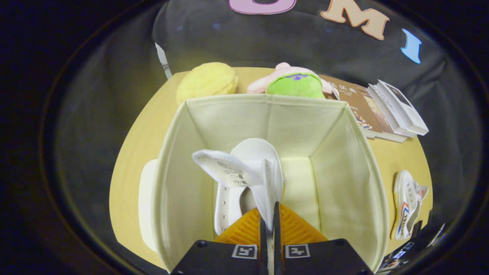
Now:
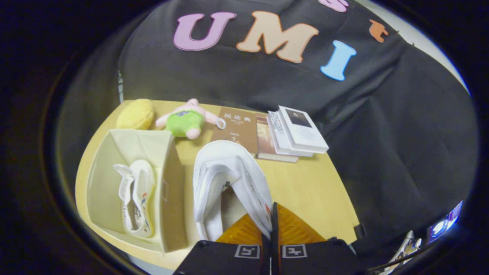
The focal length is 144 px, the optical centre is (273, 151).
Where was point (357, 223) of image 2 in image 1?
[431, 208]
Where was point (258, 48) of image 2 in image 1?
[343, 19]
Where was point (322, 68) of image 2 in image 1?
[402, 49]
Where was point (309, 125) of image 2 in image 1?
[408, 104]
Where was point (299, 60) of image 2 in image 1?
[382, 38]
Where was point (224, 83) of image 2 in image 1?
[309, 49]
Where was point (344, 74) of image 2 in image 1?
[419, 58]
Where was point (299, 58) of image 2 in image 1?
[381, 36]
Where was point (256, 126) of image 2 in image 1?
[364, 99]
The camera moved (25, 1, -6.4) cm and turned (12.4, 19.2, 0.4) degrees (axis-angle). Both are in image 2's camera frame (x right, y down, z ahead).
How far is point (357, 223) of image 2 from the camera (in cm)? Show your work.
In image 1: (431, 208)
Lens distortion: too large to triangulate
Depth by eye ≈ 44.8 cm
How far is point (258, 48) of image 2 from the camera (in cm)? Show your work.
In image 1: (343, 19)
Lens distortion: too large to triangulate
Depth by eye ≈ 54.9 cm
